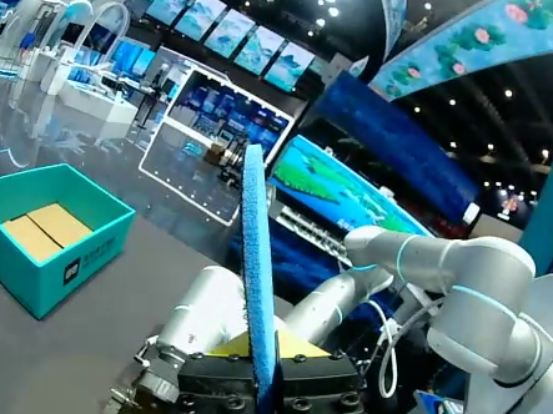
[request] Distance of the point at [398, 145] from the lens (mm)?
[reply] 2245 millimeters
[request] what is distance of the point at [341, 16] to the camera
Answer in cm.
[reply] 448.3 centimeters
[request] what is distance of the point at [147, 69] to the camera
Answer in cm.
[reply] 512.5 centimeters
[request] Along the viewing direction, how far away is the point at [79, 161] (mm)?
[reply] 2734 millimeters
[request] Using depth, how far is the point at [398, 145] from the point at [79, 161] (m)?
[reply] 3.743 meters
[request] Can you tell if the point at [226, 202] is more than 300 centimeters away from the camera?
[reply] Yes
